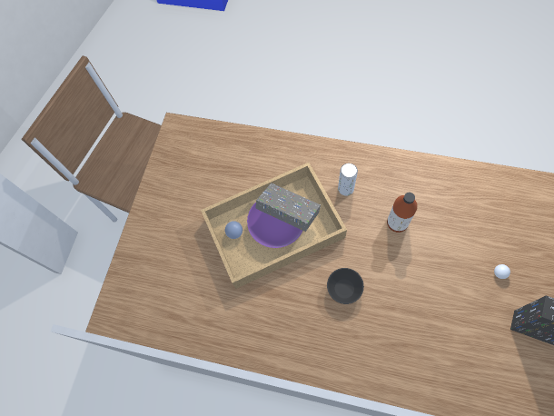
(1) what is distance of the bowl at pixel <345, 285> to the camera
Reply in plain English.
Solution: 1.43 meters or so.
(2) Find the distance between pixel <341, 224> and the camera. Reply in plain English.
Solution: Depth: 1.44 meters.
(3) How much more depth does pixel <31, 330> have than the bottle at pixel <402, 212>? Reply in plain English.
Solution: Approximately 0.96 meters.
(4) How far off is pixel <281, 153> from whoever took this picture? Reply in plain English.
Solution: About 1.63 meters.
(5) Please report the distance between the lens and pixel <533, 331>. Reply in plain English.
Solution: About 1.30 meters.
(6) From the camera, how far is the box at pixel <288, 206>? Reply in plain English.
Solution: 1.43 meters from the camera.
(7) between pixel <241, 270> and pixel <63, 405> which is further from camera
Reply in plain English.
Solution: The more distant is pixel <63, 405>.
